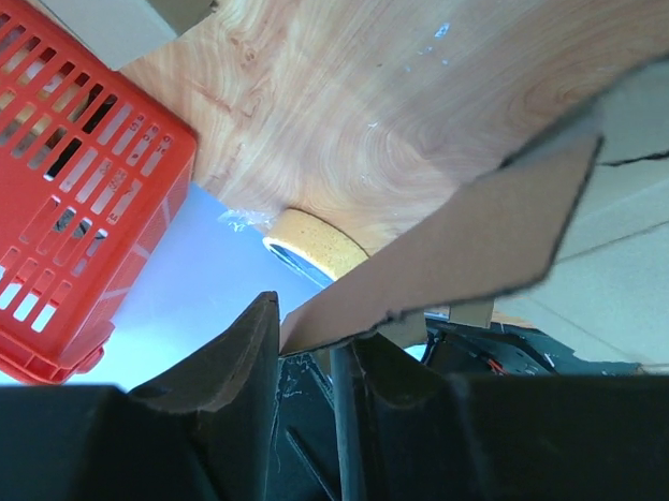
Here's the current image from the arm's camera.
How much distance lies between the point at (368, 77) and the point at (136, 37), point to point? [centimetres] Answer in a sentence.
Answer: Between the point at (368, 77) and the point at (136, 37), the distance is 12.5 cm.
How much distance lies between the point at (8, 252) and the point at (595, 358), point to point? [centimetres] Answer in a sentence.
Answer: Between the point at (8, 252) and the point at (595, 358), the distance is 43.2 cm.
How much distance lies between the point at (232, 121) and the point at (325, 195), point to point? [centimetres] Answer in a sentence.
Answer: Between the point at (232, 121) and the point at (325, 195), the distance is 9.1 cm.
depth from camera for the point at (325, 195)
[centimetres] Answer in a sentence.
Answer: The photo places the point at (325, 195) at a depth of 36.4 cm.
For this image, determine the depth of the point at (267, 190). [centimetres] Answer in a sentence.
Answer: The range from the camera to the point at (267, 190) is 44.1 cm.
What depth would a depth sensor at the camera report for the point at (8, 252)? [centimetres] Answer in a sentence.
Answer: The z-distance from the camera to the point at (8, 252) is 33.6 cm.
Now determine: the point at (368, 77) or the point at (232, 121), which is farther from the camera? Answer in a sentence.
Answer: Between the point at (232, 121) and the point at (368, 77), the one that lies farther from the camera is the point at (232, 121).
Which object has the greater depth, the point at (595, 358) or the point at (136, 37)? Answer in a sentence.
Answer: In terms of distance to the camera, between the point at (595, 358) and the point at (136, 37) the larger belongs to the point at (595, 358).
